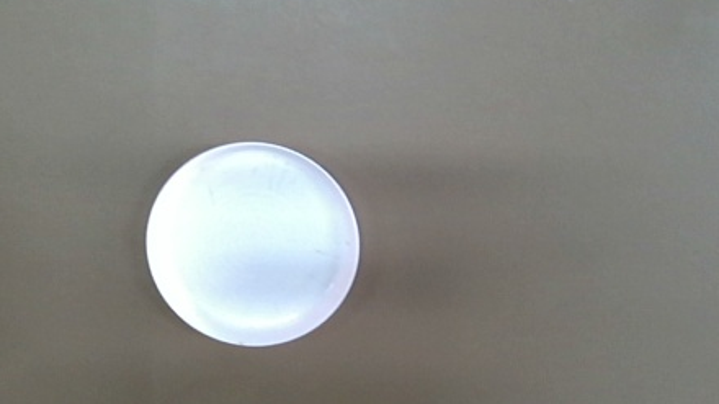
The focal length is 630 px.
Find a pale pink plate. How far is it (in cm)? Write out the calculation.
Location: (252, 244)
Endpoints: (146, 244), (360, 244)
Size in the image = 360 - 146 = 214 px
True size ≈ 18.8 cm
Depth = focal length * true size / size in the image = 630 * 18.8 / 214 = 55.3 cm
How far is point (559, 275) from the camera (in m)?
0.580
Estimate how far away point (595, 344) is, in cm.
59.5
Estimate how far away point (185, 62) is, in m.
0.534
